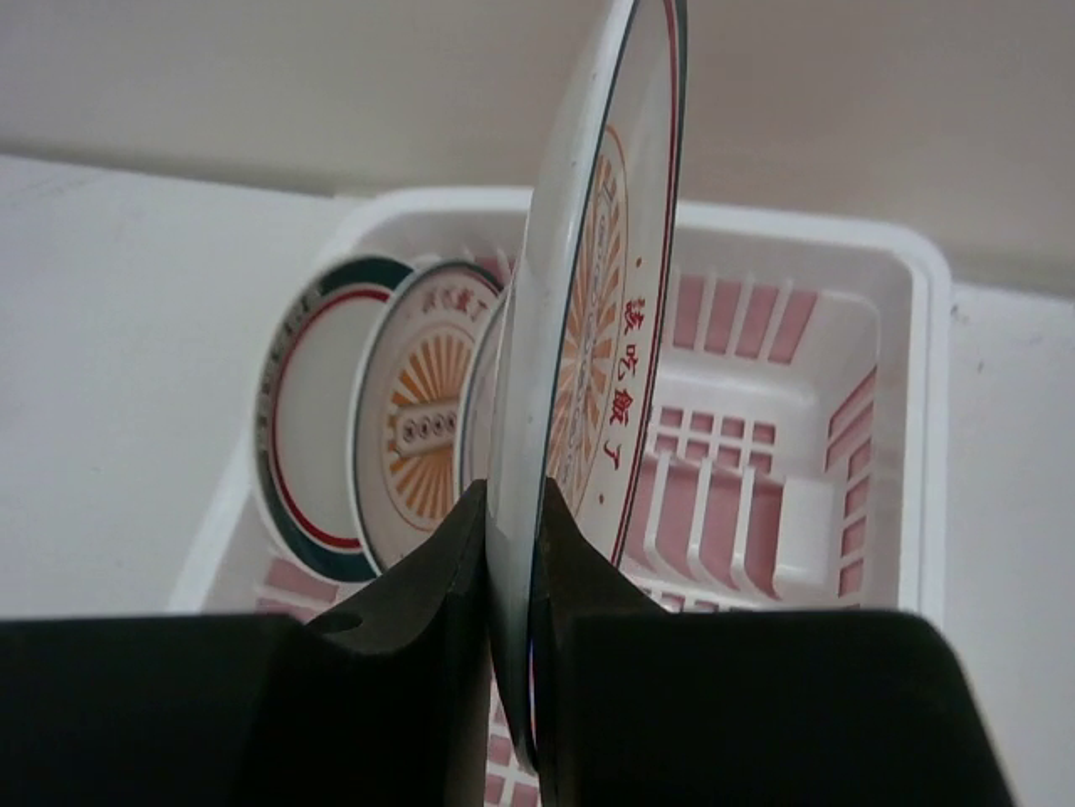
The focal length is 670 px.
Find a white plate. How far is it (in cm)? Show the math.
Location: (409, 382)
Edge pixels: (376, 568), (442, 264)
Span in the image = √((442 − 376)² + (568 − 264)²) = 311 px
Physical span ≈ 14.9 cm
Depth = focal length × physical span / span in the image = 670 × 14.9 / 311 = 32.1 cm
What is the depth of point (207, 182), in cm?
60.4
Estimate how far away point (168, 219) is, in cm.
59.1
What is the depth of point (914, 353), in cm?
29.4
